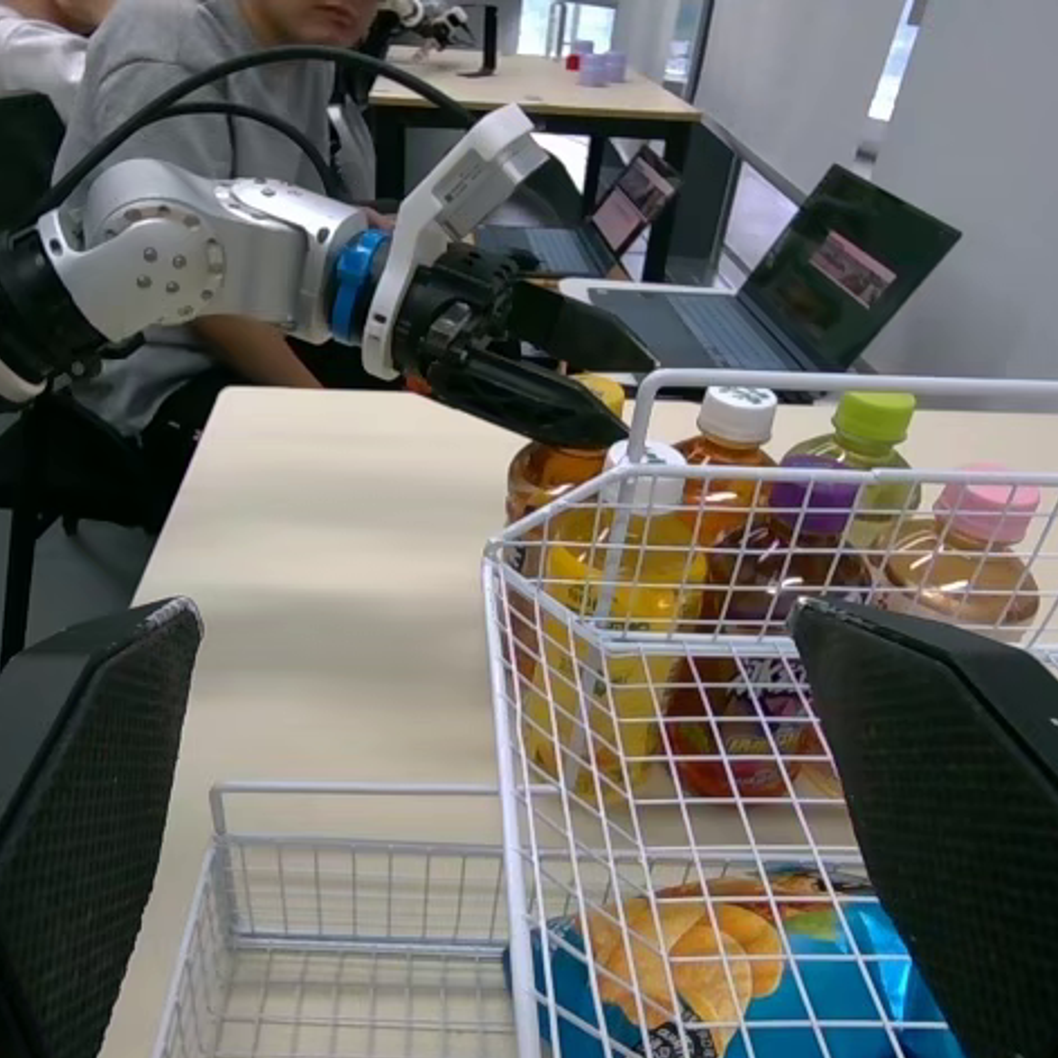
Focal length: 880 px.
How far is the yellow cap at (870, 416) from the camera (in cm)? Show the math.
Physical span ≈ 3.1 cm
Edges: (836, 415), (910, 419)
Span in the image = √((910 − 836)² + (419 − 415)²) = 74 px
Depth = focal length × physical span / span in the image = 880 × 3.1 / 74 = 36.9 cm
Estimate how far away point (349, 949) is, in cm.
35.3
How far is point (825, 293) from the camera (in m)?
1.075
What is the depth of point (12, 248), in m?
0.360
